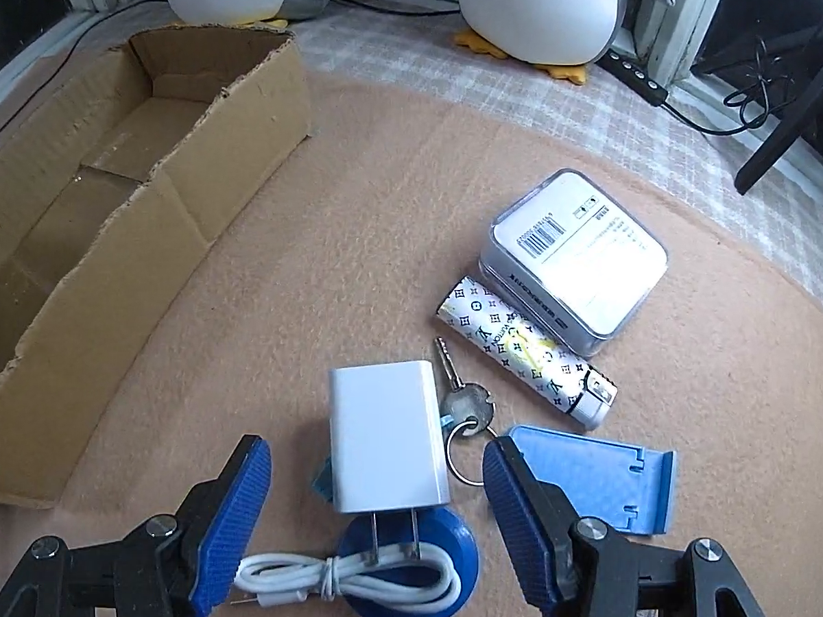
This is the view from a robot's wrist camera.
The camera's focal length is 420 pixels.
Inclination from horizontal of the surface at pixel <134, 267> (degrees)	86°
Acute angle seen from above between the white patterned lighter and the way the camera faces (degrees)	56°
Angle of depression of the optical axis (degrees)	63°
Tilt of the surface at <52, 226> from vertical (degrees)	89°
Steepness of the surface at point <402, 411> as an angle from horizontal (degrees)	3°
